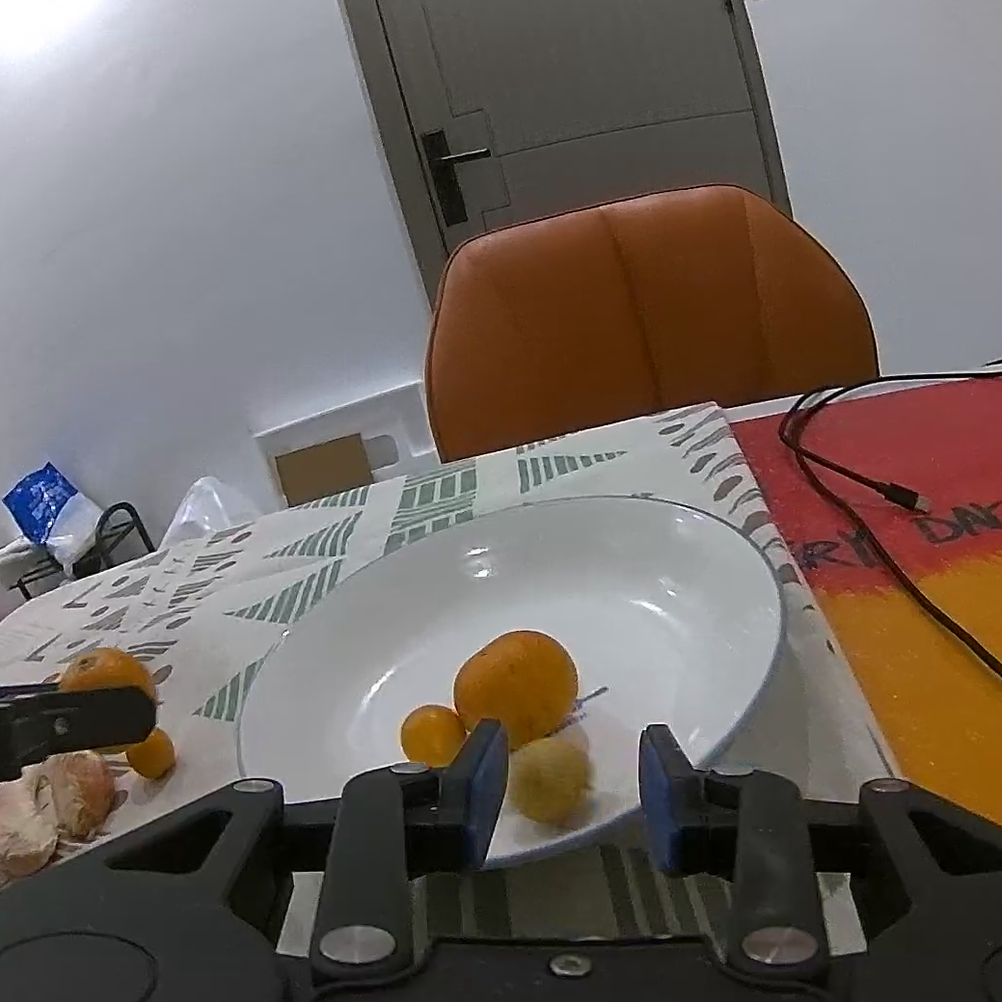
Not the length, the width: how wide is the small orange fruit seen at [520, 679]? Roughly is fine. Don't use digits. Four centimetres.
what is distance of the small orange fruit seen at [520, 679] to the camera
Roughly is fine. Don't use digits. Twenty-three centimetres.
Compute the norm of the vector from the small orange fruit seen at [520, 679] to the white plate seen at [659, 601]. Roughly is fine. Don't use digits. Eight centimetres.
